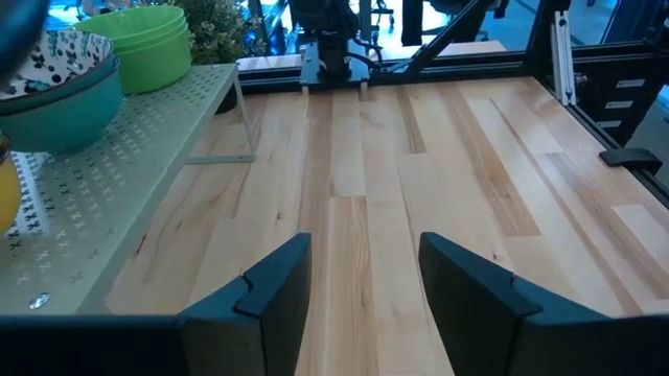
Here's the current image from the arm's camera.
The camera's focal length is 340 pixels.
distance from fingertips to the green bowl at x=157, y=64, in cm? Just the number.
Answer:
33.0
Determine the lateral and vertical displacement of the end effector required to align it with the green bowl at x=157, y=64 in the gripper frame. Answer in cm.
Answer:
left 19.1 / up 6.1
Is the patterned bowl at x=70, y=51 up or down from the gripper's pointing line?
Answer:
up
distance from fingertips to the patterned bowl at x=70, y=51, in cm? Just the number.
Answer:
33.3
